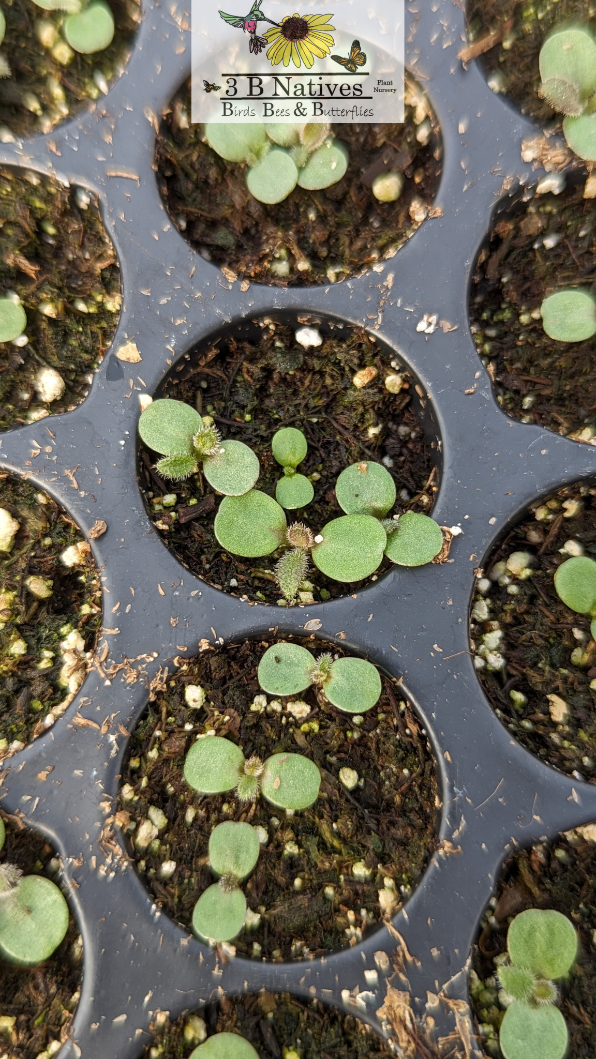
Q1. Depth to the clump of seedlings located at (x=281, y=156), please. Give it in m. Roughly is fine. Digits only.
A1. 0.08

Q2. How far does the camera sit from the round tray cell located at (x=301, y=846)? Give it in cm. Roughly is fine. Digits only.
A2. 8

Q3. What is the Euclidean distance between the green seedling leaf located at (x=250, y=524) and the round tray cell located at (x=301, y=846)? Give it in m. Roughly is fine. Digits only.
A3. 0.04

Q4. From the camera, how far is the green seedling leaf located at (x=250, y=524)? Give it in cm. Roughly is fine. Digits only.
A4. 8

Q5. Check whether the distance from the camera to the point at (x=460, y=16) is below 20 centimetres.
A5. Yes.

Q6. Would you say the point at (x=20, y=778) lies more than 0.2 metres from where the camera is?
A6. No.

